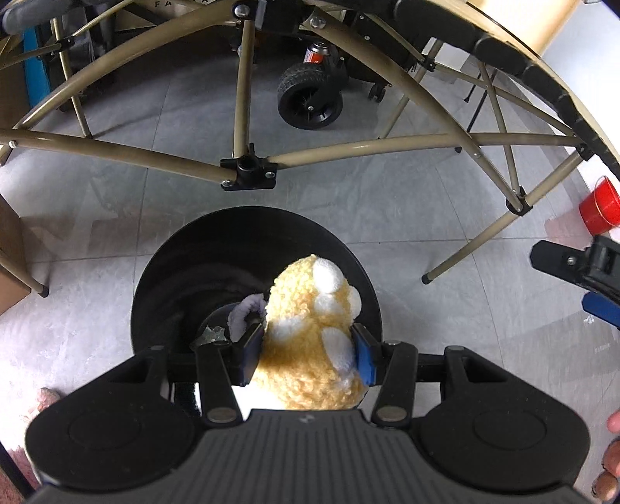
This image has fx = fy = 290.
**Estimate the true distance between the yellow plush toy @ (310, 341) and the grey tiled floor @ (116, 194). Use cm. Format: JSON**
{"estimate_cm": 61.0}

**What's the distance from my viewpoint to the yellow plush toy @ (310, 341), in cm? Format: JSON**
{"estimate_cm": 11.9}

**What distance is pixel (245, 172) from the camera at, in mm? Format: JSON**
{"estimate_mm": 231}

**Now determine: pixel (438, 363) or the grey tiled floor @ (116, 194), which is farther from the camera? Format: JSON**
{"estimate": "grey tiled floor @ (116, 194)"}

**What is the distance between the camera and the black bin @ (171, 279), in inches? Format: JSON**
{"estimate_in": 10.6}

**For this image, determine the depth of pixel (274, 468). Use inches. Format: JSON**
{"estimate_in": 1.7}

